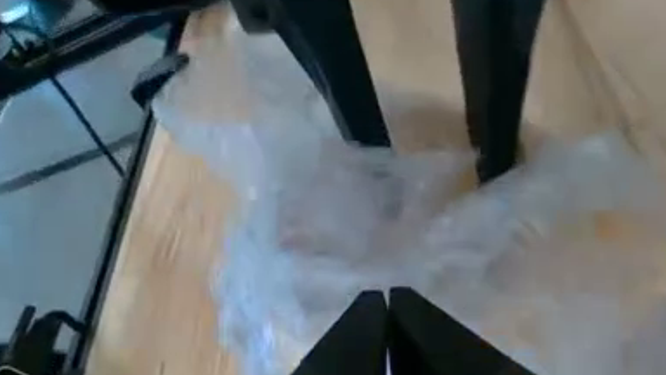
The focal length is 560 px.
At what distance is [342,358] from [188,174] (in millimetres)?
345

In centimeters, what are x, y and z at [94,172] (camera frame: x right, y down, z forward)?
(-84.4, -5.0, 201.0)

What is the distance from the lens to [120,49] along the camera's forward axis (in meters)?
0.595

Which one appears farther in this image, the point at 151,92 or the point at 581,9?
the point at 151,92

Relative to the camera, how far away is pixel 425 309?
9.1cm

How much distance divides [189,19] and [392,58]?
272 mm

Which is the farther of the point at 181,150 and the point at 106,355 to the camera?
the point at 181,150

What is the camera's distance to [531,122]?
296 millimetres

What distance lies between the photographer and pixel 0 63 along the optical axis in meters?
0.626

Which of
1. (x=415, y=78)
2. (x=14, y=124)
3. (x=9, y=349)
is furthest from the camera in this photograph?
(x=14, y=124)

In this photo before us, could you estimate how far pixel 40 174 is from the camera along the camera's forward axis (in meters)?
2.178

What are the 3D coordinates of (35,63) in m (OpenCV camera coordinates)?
(-0.322, -0.134, 0.621)

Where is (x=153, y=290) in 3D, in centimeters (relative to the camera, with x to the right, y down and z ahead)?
(-10.7, 6.2, 33.5)

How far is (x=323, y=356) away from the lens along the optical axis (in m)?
0.073

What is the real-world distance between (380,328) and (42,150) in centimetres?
249.2

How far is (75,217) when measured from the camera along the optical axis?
1.870 metres

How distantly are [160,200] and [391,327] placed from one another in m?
0.331

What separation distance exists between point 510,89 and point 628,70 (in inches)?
7.12

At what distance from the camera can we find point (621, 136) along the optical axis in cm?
26.4

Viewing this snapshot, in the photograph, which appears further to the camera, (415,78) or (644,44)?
(415,78)

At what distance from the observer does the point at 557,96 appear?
11.78 inches

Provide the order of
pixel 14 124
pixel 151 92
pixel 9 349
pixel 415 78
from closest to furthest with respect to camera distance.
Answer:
pixel 9 349, pixel 415 78, pixel 151 92, pixel 14 124

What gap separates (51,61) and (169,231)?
0.359m
